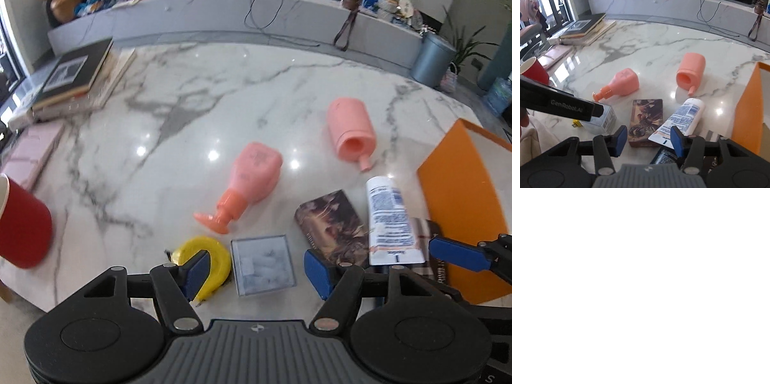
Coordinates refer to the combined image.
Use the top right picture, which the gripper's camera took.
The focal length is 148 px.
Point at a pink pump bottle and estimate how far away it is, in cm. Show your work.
Position in the image: (621, 82)
Edge pixels: (594, 99), (637, 75)
Apparent span = √((637 - 594)² + (99 - 75)²) = 49 px
Physical span ≈ 10.3 cm
Distance from the camera = focal length · physical span / apparent span = 148 · 10.3 / 49 = 31.1 cm
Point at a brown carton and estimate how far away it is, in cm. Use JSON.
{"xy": [769, 144], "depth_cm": 16.1}
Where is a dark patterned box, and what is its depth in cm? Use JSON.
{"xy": [646, 121], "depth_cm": 24.5}
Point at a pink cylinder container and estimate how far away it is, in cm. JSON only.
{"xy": [691, 73], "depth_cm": 27.7}
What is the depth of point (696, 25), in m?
1.471
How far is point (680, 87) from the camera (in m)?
0.316
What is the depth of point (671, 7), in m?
1.535
